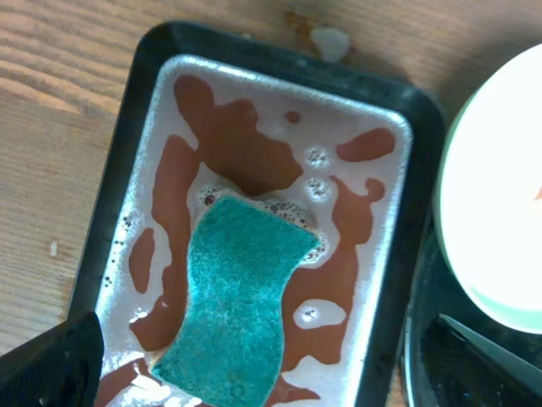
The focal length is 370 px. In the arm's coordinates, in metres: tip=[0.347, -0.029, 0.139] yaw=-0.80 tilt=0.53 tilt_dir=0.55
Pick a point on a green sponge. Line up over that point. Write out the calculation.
Green sponge: at (250, 248)
Going straight down, the gripper lands at: (237, 273)
Offset right in the picture ≈ 0.008 m
Offset up in the picture ≈ 0.016 m
Picture right, in the arm's axes = (cos(yaw), sin(yaw)) = (cos(-0.80), sin(-0.80)) = (0.697, -0.717)
Picture up, in the arm's axes = (-sin(yaw), cos(yaw)) = (0.717, 0.697)
Move = offset right · picture right + offset up · picture up = 0.008 · (0.697, -0.717) + 0.016 · (0.717, 0.697) = (0.017, 0.005) m
Target = tip + move = (0.347, -0.029) + (0.017, 0.005) = (0.364, -0.024) m
Distance to move = √(0.017² + 0.005²) = 0.018 m
Lined up to begin with (within 0.02 m)? 0.018 < 0.02, so yes
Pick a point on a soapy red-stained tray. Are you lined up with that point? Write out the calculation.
Soapy red-stained tray: at (252, 120)
Going straight down, the gripper lands at: (237, 273)
Offset right in the picture ≈ 0.011 m
Offset up in the picture ≈ 0.098 m
Picture right, in the arm's axes = (cos(yaw), sin(yaw)) = (cos(-0.80), sin(-0.80)) = (0.697, -0.717)
Picture up, in the arm's axes = (-sin(yaw), cos(yaw)) = (0.717, 0.697)
Move = offset right · picture right + offset up · picture up = 0.011 · (0.697, -0.717) + 0.098 · (0.717, 0.697) = (0.078, 0.060) m
Target = tip + move = (0.347, -0.029) + (0.078, 0.060) = (0.425, 0.031) m
Distance to move = √(0.078² + 0.060²) = 0.098 m
Lined up (within 0.02 m)? 0.098 ≥ 0.02, so no
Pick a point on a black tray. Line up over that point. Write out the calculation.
Black tray: at (176, 39)
Going straight down, the gripper lands at: (237, 273)
Offset right in the picture ≈ -0.039 m
Offset up in the picture ≈ 0.145 m
Picture right, in the arm's axes = (cos(yaw), sin(yaw)) = (cos(-0.80), sin(-0.80)) = (0.697, -0.717)
Picture up, in the arm's axes = (-sin(yaw), cos(yaw)) = (0.717, 0.697)
Move = offset right · picture right + offset up · picture up = -0.039 · (0.697, -0.717) + 0.145 · (0.717, 0.697) = (0.077, 0.129) m
Target = tip + move = (0.347, -0.029) + (0.077, 0.129) = (0.424, 0.100) m
Distance to move = √(0.077² + 0.129²) = 0.150 m
Lined up to begin with (within 0.02 m)? 0.150 ≥ 0.02, so no
